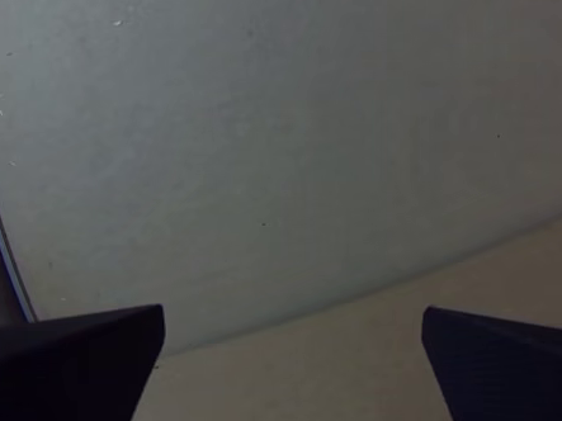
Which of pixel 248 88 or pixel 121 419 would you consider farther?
pixel 248 88

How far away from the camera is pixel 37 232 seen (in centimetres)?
56.2

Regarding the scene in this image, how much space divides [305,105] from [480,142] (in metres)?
0.254

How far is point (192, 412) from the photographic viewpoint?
0.364 metres

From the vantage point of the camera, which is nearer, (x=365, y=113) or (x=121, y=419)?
(x=121, y=419)

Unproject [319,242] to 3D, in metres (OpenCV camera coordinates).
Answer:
(0.050, 0.043, 0.583)

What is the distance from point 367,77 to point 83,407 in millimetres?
551

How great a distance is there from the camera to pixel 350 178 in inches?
22.52

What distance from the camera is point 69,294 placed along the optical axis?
57.8cm

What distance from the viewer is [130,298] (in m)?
0.583

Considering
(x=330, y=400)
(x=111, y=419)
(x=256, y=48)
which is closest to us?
(x=111, y=419)

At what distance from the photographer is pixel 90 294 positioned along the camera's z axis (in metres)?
0.580

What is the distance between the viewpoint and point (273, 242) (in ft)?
1.905

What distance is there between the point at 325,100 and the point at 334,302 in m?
0.273

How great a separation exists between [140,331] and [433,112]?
0.554 metres

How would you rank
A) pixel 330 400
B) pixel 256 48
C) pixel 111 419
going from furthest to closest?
pixel 256 48, pixel 330 400, pixel 111 419

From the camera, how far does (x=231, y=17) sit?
535 millimetres

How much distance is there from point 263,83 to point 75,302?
408 mm

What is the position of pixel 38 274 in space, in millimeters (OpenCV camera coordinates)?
(-356, 95, 571)

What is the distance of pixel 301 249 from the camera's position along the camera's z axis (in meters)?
0.584

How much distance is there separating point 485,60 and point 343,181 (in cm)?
27.7

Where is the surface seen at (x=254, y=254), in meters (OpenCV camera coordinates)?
(-0.035, 0.058, 0.582)

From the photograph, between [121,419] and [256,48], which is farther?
[256,48]
